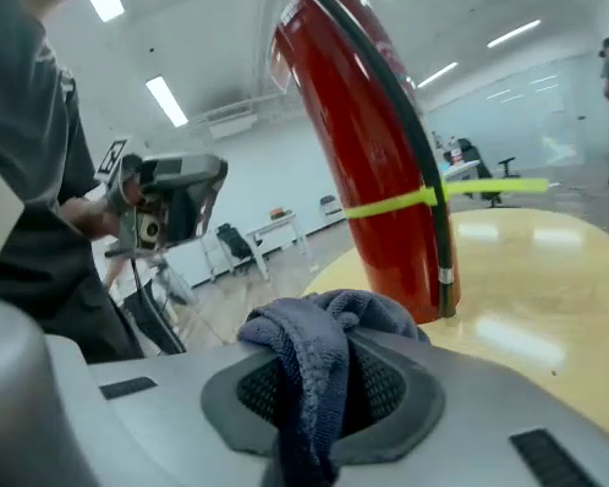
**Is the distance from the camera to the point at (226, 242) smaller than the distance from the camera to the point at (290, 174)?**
yep

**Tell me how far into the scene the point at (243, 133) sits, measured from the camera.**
3.98 m

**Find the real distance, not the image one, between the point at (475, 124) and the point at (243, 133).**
6.30 m

